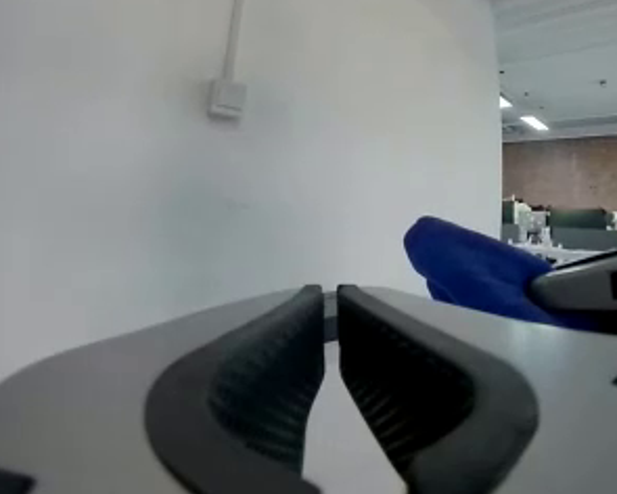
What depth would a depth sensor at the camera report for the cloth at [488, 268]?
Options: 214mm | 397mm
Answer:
214mm
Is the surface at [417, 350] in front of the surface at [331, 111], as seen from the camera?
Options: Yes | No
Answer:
Yes
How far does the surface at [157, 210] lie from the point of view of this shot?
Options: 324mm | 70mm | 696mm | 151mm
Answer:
696mm
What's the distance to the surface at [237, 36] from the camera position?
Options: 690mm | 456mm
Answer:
690mm
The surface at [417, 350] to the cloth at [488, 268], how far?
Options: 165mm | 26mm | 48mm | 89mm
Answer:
165mm
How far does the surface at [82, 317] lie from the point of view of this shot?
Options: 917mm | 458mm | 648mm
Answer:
648mm
